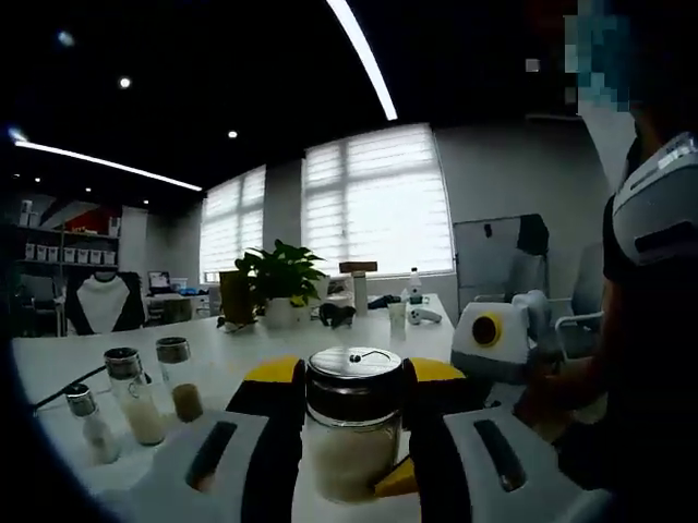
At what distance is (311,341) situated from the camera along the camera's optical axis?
0.698 meters

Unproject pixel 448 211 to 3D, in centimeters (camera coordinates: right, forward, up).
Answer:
(95.3, 219.9, 48.4)

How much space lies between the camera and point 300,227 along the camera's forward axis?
2756mm

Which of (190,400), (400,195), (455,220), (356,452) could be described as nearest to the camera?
(356,452)

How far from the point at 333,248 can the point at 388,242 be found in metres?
0.656

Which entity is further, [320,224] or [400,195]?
[320,224]

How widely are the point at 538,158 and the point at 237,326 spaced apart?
3018mm

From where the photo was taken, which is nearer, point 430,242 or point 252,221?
point 430,242

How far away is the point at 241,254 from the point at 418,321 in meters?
3.050

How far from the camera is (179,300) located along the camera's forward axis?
2.451 m

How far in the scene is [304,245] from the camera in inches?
109.45

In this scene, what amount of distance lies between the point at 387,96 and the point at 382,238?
4.875ft

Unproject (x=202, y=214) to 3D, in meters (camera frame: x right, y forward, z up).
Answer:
(-2.931, 3.604, 0.853)

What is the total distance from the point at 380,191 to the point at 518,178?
157.3cm

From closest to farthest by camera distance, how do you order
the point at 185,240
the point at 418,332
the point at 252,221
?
the point at 418,332 < the point at 252,221 < the point at 185,240

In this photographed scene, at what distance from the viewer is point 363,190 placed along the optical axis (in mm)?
2571

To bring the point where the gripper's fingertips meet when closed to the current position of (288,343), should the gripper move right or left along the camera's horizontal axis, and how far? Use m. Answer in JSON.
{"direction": "left", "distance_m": 0.211}

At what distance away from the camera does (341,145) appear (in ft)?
8.856

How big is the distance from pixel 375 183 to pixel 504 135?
1653mm

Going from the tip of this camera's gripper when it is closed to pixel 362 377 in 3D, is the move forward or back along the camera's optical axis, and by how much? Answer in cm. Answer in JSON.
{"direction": "back", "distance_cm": 3.7}

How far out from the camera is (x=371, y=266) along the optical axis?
1926 millimetres

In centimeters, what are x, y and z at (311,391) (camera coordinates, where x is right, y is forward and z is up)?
(-2.0, 9.0, -6.0)

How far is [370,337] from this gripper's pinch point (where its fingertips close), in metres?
0.633

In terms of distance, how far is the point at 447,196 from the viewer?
2.172 metres

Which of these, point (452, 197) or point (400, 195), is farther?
point (400, 195)

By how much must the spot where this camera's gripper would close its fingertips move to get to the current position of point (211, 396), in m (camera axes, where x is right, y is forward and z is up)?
(-0.258, 0.171, -0.196)

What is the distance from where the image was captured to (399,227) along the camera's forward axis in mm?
2408
